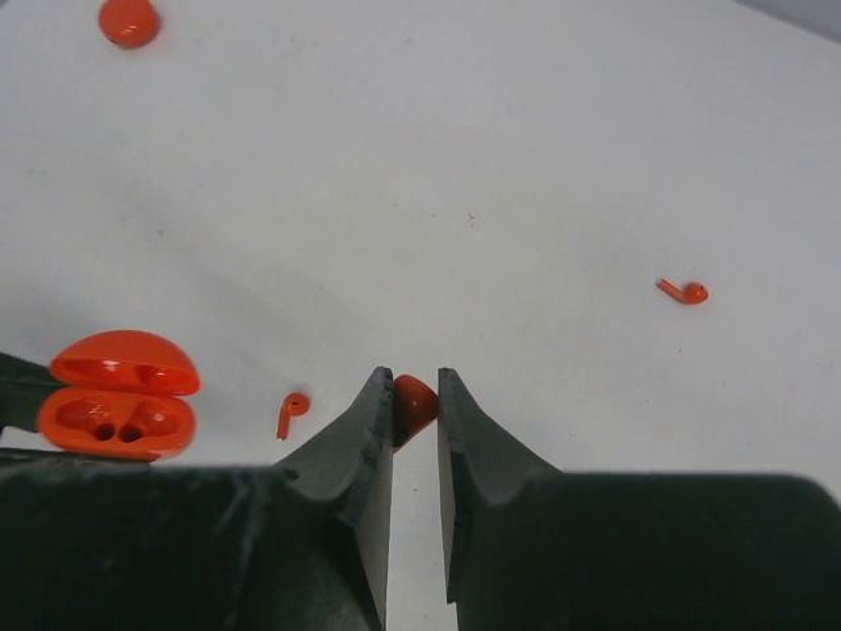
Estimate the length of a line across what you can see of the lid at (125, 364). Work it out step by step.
Physical span ≈ 2.1 cm
Opposite edges: (123, 389), (130, 330)
Span in the image = √((130 − 123)² + (389 − 330)²) = 59 px
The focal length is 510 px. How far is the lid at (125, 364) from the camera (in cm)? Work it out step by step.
Depth = focal length × physical span ÷ span in the image = 510 × 2.1 ÷ 59 = 18.2 cm
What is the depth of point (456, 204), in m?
0.382
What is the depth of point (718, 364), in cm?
33.6
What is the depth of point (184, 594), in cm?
3.0
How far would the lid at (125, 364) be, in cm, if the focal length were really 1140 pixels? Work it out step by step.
Depth = focal length × physical span ÷ span in the image = 1140 × 2.1 ÷ 59 = 40.6 cm
